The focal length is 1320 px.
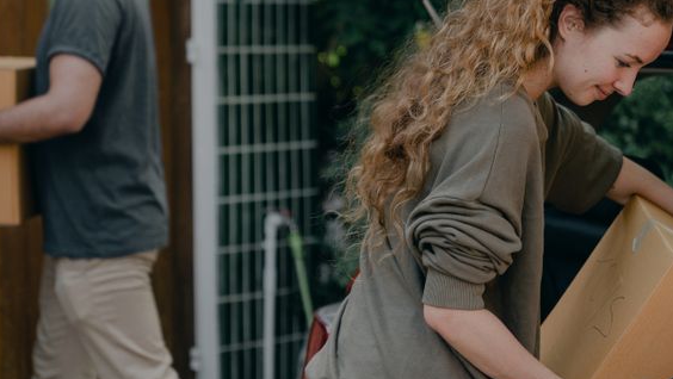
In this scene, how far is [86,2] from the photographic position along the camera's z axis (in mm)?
3922

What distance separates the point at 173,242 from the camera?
5594mm

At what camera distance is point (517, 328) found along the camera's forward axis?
7.72 feet

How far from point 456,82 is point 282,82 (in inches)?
134

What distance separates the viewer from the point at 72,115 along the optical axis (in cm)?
386

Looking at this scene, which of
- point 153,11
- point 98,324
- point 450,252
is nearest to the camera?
point 450,252

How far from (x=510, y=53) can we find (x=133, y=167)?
2025mm

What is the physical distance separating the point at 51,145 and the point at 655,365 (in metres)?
2.17

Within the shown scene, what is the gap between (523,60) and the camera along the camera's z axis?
2.29 m

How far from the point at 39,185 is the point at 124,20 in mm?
576

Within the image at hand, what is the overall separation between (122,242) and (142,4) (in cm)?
75

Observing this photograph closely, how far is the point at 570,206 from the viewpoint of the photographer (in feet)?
9.47

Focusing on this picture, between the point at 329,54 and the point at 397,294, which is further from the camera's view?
the point at 329,54

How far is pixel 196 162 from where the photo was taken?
558cm

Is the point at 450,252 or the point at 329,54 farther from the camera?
the point at 329,54

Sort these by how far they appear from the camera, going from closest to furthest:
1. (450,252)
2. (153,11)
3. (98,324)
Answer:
(450,252) → (98,324) → (153,11)

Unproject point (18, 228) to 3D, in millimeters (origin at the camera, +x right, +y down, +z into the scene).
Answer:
(-1230, 150, 5152)

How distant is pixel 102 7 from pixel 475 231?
2103mm

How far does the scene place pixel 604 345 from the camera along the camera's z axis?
8.33 feet

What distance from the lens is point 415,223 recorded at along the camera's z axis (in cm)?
223

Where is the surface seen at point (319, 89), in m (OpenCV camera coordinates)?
(-0.08, -0.44, 5.87)

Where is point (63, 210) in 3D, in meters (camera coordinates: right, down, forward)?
(-0.83, 0.06, 4.03)

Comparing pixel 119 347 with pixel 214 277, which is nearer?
pixel 119 347
